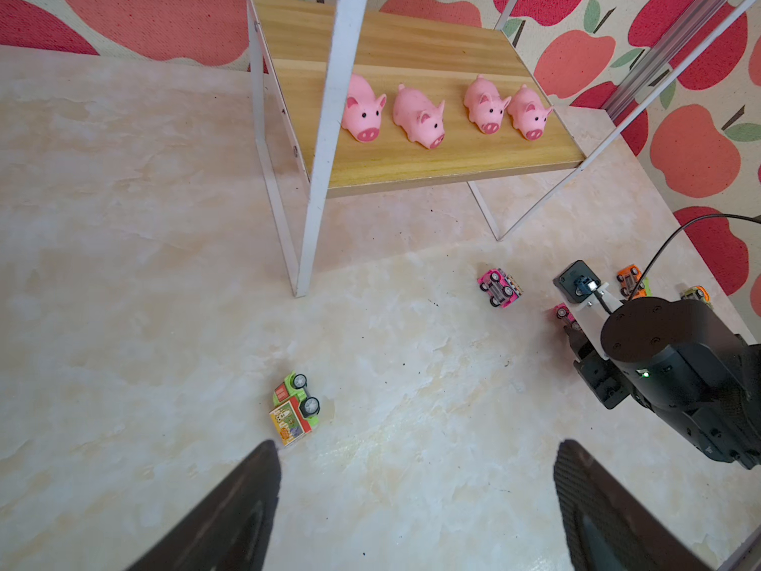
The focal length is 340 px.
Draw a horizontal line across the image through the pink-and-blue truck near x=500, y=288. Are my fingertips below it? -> Yes.
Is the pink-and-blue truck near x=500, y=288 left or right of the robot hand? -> Right.
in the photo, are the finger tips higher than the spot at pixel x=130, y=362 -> No.
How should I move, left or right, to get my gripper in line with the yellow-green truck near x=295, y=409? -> Left.
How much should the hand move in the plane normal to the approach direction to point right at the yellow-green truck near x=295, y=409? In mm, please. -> Left 104 millimeters; down 141 millimeters.
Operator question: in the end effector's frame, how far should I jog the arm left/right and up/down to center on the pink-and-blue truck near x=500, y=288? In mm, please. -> Right 100 millimeters; down 130 millimeters.
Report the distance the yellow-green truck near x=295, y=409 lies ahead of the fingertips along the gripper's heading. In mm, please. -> 137 millimeters.
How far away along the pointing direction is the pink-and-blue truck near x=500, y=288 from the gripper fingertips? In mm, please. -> 302 millimeters.
